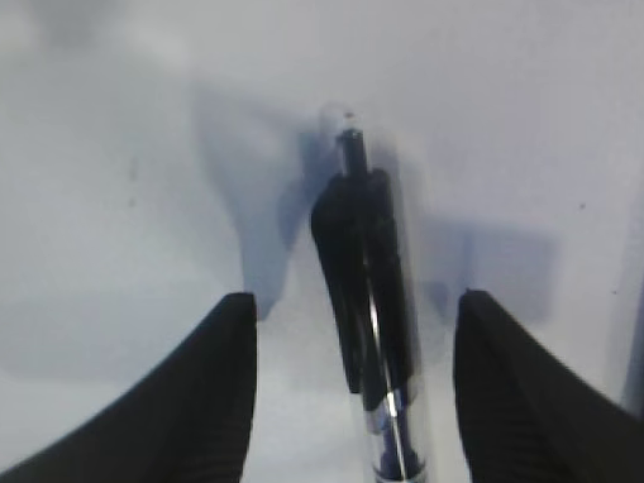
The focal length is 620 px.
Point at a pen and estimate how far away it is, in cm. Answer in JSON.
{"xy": [356, 237], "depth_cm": 11.3}
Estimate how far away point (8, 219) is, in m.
0.127
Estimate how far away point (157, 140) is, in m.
0.119
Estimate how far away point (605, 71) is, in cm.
10.8
